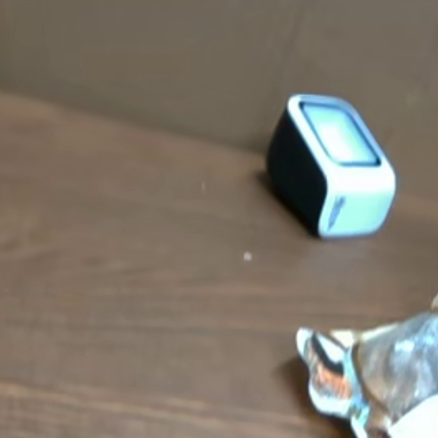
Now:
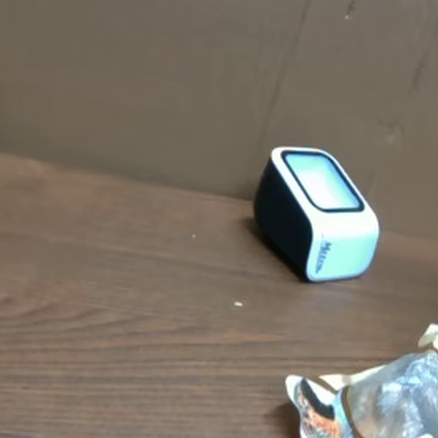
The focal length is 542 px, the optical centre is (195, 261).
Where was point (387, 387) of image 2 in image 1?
[399, 346]
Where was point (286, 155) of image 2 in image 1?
[303, 105]
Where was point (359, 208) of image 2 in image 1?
[375, 163]
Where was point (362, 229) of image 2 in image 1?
[378, 185]
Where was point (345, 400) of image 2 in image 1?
[356, 358]
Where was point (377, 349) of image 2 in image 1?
[388, 307]
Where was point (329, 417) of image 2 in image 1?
[338, 373]
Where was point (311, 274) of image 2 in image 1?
[323, 230]
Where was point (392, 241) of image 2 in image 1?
[405, 202]
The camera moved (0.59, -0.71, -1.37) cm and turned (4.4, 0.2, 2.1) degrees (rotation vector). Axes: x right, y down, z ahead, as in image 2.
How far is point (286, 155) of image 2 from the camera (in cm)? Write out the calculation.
Same point in image 1: (303, 105)
Lens distortion: small
Without the rotation = (303, 105) rotated by (-4.4, -0.2, -2.1) degrees = (294, 146)
Shift in y = 146 - 155 = -9 px, too small to triangulate
Depth ≈ 53.1 cm
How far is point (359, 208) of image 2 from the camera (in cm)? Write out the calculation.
Same point in image 1: (375, 163)
Lens distortion: small
Without the rotation = (375, 163) rotated by (-4.4, -0.2, -2.1) degrees = (368, 199)
Shift in x = 368 - 359 = 9 px, too small to triangulate
Depth ≈ 52.3 cm
